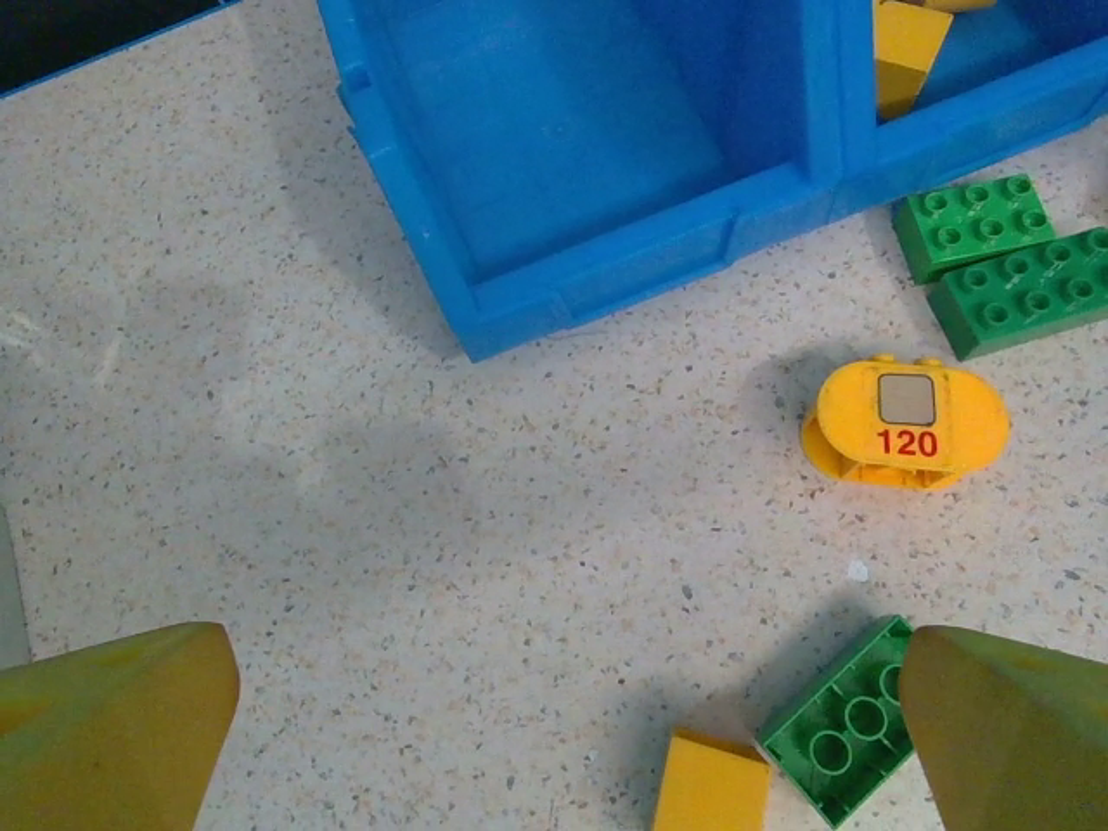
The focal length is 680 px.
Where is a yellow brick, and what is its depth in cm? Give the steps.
Position in the image: (710, 788)
Edge pixels: (662, 778), (769, 794)
Apparent size = sqrt((769 - 662)**2 + (794 - 778)**2) = 108 px
True size ~ 3.3 cm
Depth = focal length * true size / apparent size = 680 * 3.3 / 108 = 20.8 cm
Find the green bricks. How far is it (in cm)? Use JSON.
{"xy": [996, 267], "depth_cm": 26.0}
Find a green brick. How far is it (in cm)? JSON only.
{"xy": [840, 719], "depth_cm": 22.1}
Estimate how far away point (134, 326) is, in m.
0.335
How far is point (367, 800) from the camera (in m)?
0.250
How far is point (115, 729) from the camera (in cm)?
7.0
